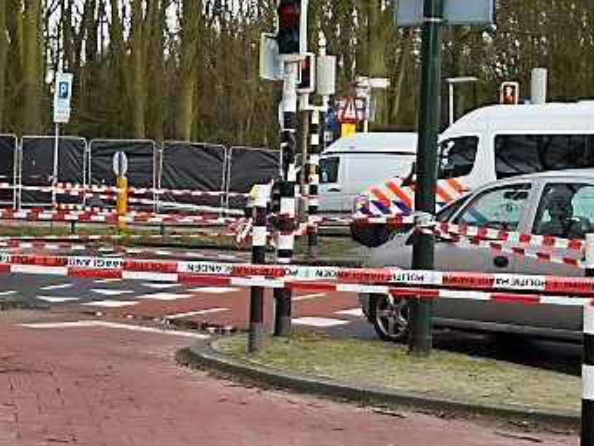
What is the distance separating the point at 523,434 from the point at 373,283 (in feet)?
4.80

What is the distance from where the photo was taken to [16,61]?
40317 millimetres

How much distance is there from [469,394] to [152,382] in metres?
2.31

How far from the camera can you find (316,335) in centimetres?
1443

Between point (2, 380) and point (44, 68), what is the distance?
3148 centimetres

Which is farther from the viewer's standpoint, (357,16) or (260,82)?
(260,82)

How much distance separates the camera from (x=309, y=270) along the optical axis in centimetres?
934

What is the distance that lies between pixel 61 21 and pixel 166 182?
595 centimetres

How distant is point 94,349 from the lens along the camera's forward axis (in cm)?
1354

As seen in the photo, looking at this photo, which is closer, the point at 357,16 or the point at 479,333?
the point at 479,333

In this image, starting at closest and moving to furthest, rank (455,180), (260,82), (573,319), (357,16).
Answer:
(573,319) → (455,180) → (357,16) → (260,82)

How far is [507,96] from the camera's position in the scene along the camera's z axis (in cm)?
3379

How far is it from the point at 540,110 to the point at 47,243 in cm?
918

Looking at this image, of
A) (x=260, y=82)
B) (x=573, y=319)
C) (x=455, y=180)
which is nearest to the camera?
(x=573, y=319)

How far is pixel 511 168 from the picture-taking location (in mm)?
28397

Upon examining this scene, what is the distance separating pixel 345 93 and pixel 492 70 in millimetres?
13447

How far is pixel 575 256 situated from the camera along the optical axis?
43.9ft

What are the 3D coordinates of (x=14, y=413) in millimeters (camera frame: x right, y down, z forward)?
(-1746, 1181, 9588)

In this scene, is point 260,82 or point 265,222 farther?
point 260,82

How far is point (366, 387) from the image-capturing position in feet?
36.4

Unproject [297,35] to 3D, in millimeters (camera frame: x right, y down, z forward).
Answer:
(-4, -1609, 13483)

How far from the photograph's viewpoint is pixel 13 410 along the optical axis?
9718 mm

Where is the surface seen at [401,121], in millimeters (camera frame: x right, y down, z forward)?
(2866, -2811, 43454)
